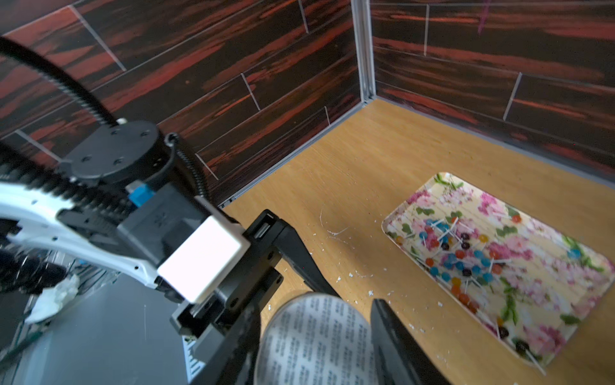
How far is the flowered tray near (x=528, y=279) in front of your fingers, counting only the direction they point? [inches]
I'd say 7.7 in.
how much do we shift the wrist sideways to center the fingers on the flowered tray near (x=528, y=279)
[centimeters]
Looks like 35.6 cm to the right.
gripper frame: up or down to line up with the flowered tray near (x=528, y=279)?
Shift down.
